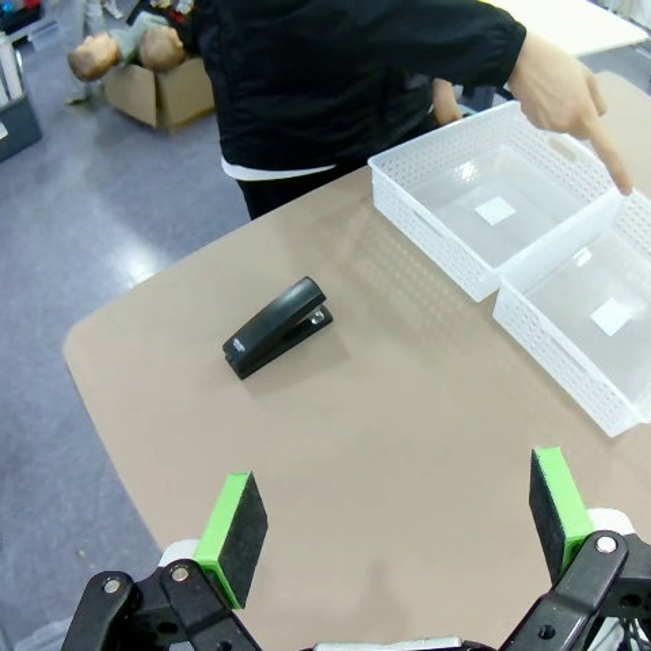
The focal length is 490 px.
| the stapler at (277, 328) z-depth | 47.4 cm |
